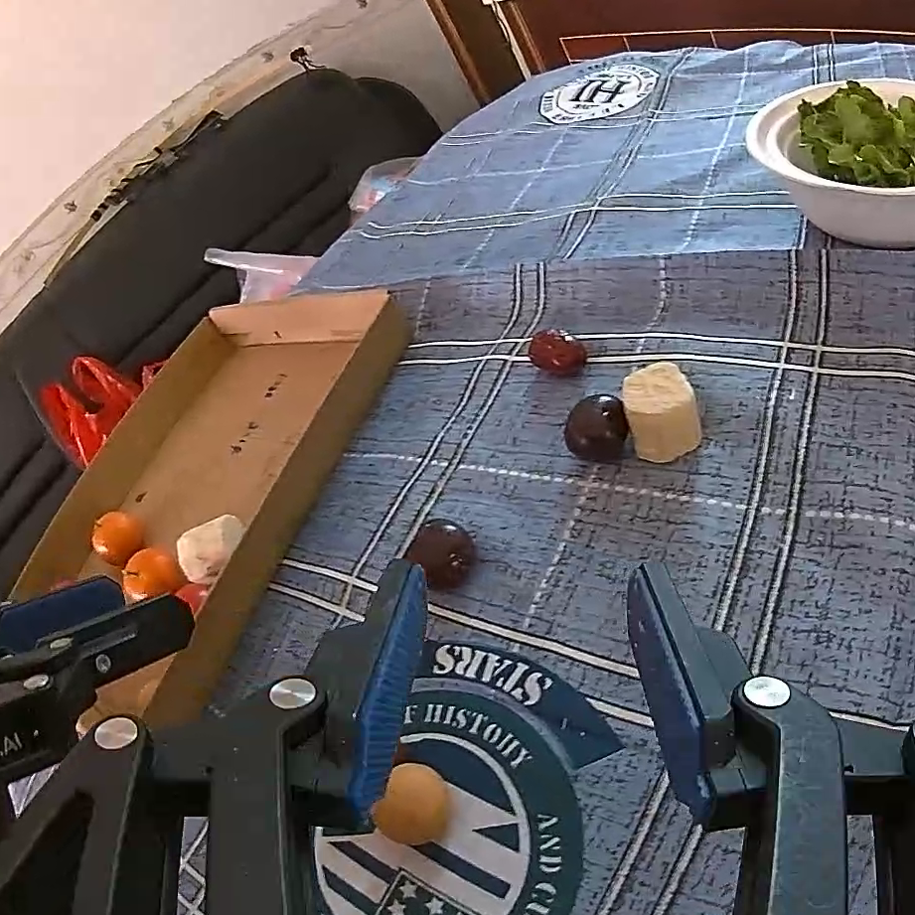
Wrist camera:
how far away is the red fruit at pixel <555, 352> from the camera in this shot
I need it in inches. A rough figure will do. Maybe 12 in.
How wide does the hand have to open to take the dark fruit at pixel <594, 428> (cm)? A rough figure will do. Around 3 cm across.
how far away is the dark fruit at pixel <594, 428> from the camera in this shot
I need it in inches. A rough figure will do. 10 in, roughly.
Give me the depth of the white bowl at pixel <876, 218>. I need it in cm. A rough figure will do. Estimated at 24 cm.
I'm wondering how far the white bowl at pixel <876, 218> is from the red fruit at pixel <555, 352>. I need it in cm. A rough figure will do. Roughly 17 cm.
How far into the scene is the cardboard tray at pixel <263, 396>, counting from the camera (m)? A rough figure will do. About 0.40 m from the camera.
